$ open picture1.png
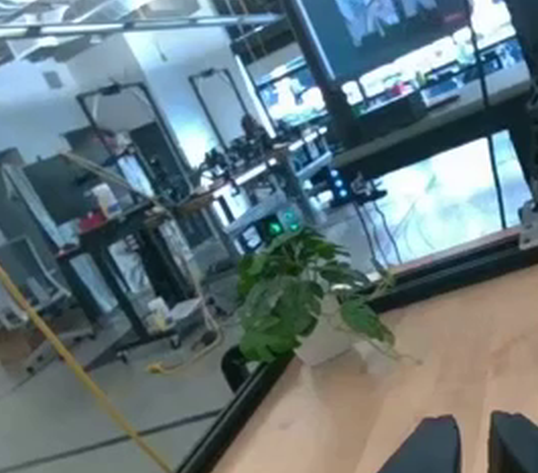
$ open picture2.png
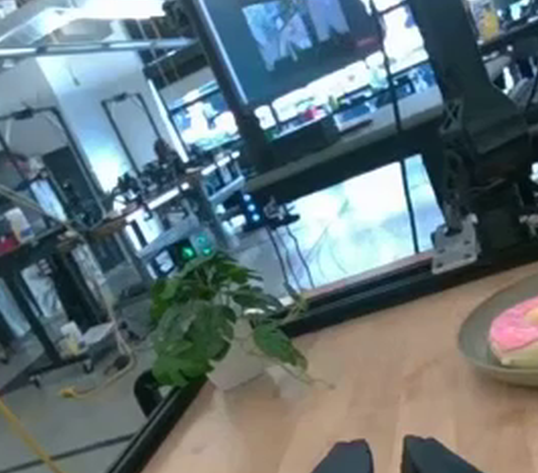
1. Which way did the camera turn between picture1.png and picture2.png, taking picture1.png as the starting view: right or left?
Right.
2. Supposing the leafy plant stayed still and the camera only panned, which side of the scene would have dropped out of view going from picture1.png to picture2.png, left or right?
Left.
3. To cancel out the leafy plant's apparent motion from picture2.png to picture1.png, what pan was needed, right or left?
Right.
